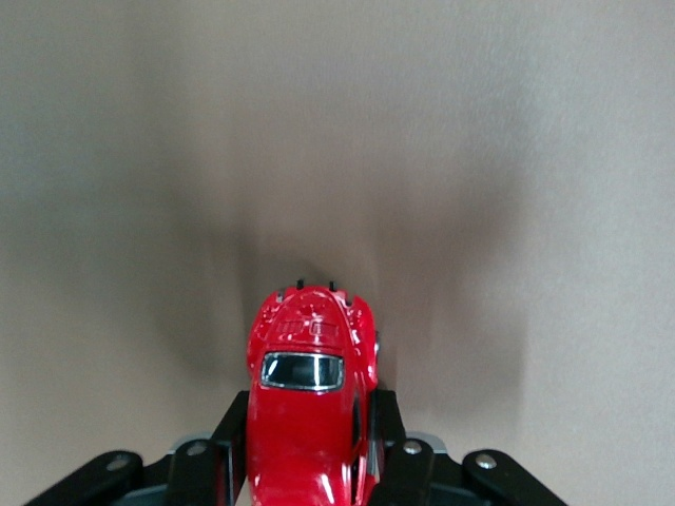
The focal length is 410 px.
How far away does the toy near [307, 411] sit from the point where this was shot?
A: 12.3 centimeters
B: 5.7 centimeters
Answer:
A
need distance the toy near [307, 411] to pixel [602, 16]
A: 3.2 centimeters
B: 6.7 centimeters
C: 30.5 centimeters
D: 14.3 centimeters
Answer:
D
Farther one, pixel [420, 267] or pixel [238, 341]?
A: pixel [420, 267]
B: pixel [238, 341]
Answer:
B
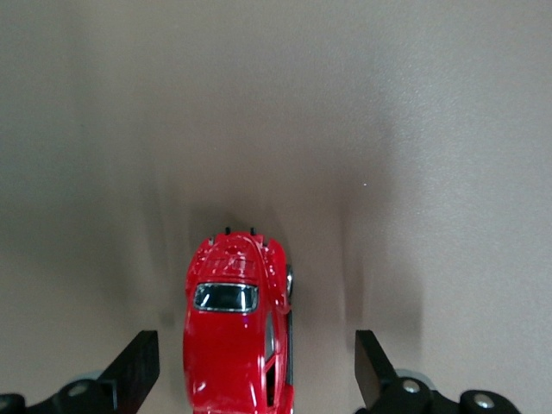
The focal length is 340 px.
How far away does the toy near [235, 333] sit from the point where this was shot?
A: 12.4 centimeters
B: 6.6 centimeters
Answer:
A
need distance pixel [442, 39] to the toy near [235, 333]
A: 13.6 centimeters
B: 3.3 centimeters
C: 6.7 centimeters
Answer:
A
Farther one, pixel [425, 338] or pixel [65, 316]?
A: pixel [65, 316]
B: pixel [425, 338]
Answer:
A
